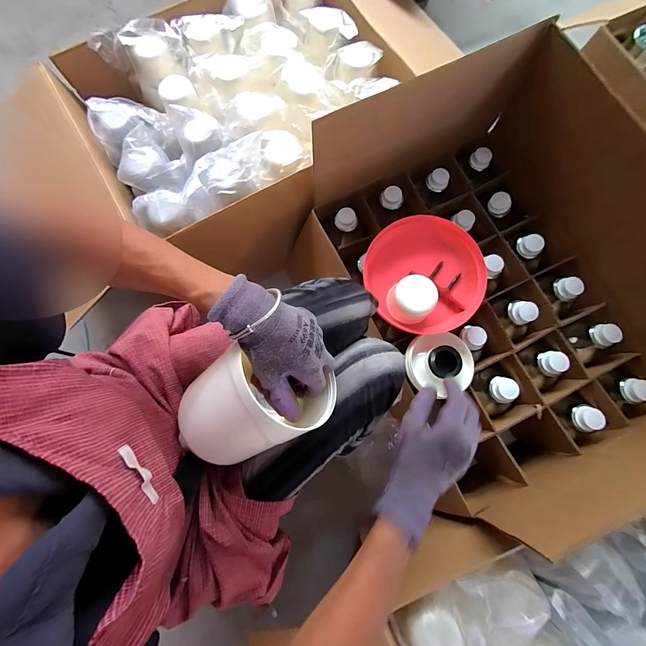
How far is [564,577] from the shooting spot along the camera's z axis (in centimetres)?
50.4

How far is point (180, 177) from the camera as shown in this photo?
27.55 inches

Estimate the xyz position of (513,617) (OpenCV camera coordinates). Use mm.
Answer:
(274, 422, 451)

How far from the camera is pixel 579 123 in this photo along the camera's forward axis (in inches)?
23.47

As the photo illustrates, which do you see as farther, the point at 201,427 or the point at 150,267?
the point at 201,427

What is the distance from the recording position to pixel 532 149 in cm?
66.9

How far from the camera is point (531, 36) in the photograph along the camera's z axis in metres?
0.52

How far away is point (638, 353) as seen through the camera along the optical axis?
629 millimetres

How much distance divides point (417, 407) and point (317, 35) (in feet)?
2.94

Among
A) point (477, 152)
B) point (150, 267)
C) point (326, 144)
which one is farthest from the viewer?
point (477, 152)

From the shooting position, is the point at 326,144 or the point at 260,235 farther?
the point at 260,235

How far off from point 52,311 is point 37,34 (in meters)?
1.70

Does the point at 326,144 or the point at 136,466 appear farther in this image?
the point at 326,144

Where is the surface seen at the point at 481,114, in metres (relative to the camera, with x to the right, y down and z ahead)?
(0.340, -0.448, 0.674)

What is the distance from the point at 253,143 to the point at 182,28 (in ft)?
1.27

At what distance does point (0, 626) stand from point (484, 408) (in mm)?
669

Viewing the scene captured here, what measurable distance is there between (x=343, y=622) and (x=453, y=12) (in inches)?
66.20

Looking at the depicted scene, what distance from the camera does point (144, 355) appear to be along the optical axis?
447 millimetres

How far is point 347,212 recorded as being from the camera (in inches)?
26.74

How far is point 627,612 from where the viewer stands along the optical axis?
474 millimetres

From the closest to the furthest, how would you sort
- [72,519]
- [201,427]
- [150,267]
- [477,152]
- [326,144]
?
[72,519], [150,267], [201,427], [326,144], [477,152]

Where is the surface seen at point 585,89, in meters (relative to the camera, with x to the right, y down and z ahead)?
(0.466, -0.414, 0.559)

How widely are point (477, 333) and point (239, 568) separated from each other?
1.825ft
